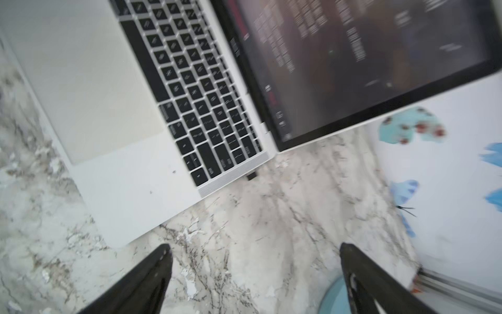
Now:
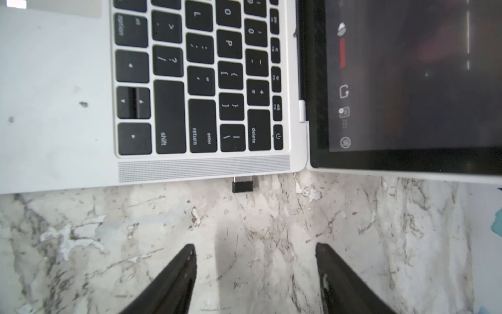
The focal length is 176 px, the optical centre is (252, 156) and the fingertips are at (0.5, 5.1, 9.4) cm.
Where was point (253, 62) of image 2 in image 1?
[233, 116]
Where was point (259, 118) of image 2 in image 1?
[246, 141]
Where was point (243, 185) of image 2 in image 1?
[251, 175]
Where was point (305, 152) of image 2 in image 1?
[273, 146]
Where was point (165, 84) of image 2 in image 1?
[201, 146]
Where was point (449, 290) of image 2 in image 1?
[371, 180]
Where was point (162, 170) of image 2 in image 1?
[215, 185]
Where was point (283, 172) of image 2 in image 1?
[266, 161]
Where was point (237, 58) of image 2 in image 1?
[226, 118]
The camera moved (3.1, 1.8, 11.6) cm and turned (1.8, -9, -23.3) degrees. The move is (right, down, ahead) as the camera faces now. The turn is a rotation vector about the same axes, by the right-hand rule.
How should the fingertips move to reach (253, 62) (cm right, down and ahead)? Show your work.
In image 1: (233, 116)
Lens distortion: small
With the camera's turn undone = (233, 116) rotated by (-1.8, 9, 23.3) degrees = (276, 123)
Shift in y = 123 - 62 = 61 px
Pixels from centre = 123 - 156 = -33 px
Depth = (focal length × move down - pixels from centre × move ahead) / shift = (176 × 1.8 - (-33) × 11.6) / 61 = (316.8 - (-382.8)) / 61 = 699.6 / 61 = 11.5 cm
Right of the camera ≈ 0.1 cm
Down from the camera ≈ -5.7 cm
From the fingertips = (right, down, depth) - fingertips = (0.1, -5.7, 11.5) - (0.5, 5.1, 9.4) = (-0.4, -10.8, 2.1) cm
Would closing now pinch that exact spot? no
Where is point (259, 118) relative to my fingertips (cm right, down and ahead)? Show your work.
In image 1: (246, 141)
Lens distortion: small
With the camera's turn undone = (246, 141) rotated by (-1.8, 9, 23.3) degrees = (278, 151)
Shift in y = 151 - 118 = 33 px
Pixels from centre = 151 - 156 = -5 px
Depth = (focal length × move down - pixels from centre × move ahead) / shift = (176 × 1.8 - (-5) × 11.6) / 33 = (316.8 - (-58)) / 33 = 374.8 / 33 = 11.4 cm
Right of the camera ≈ 0.5 cm
Down from the camera ≈ -2.3 cm
From the fingertips = (right, down, depth) - fingertips = (0.5, -2.3, 11.4) - (0.5, 5.1, 9.4) = (0.0, -7.4, 2.0) cm
Would closing now pinch that exact spot? no
